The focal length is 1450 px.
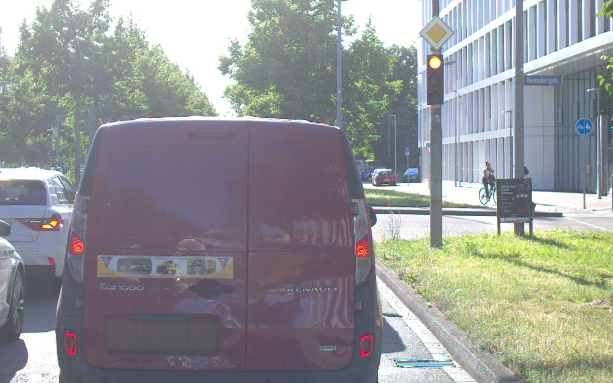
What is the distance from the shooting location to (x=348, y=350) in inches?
296

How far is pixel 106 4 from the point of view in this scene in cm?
6839

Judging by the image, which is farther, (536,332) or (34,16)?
(34,16)

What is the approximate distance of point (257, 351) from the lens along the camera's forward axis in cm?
747

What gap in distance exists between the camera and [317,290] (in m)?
7.53

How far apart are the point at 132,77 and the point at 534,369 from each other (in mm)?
59707

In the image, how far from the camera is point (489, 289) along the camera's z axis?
16.1m

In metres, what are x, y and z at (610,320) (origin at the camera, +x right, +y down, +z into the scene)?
(2.72, 1.15, 13.04)

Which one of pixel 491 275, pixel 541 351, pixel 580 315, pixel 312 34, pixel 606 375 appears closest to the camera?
pixel 606 375

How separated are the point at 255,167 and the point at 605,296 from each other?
8595 millimetres

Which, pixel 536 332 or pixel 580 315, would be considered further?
pixel 580 315

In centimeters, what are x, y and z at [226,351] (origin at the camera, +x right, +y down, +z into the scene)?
(-41, 81, 746)

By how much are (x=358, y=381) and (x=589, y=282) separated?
35.0 feet

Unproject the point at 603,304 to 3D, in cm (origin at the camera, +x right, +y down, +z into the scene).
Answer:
(300, 114, 1475)

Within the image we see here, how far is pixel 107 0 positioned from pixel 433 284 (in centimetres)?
5391

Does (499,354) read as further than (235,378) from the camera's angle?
Yes

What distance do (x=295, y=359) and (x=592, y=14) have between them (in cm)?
6234

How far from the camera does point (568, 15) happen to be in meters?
73.1

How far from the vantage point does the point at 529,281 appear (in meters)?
17.3

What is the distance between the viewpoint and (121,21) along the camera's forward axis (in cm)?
6793

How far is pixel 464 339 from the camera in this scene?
39.7ft

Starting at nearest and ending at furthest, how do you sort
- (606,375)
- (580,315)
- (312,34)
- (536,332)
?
(606,375) < (536,332) < (580,315) < (312,34)

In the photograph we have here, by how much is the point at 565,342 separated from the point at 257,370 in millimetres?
4487
